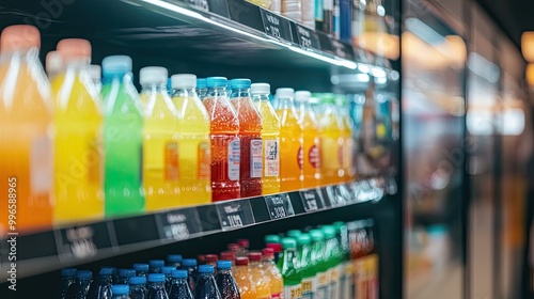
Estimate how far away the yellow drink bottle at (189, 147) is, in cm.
151.1
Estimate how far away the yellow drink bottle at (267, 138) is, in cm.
189.6
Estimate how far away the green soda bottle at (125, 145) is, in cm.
130.1
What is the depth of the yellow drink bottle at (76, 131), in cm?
117.9
